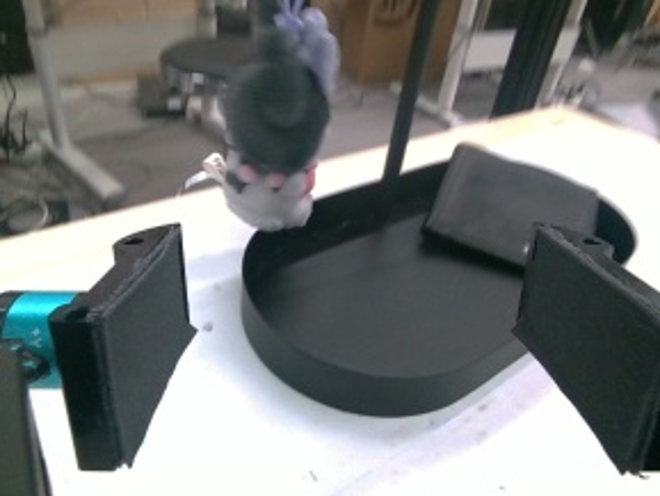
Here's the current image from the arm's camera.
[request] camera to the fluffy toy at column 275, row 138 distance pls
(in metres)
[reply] 0.249 metres or so.
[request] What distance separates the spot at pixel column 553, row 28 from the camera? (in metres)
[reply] It's roughly 1.299 metres from the lens.
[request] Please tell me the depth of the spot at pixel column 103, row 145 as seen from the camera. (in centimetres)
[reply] Estimated at 179.6 centimetres.
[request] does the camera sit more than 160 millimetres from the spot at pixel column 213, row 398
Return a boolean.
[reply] true
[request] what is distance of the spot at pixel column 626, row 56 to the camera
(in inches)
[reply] Estimated at 141.5 inches.
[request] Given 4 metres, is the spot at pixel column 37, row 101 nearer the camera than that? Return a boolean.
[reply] true
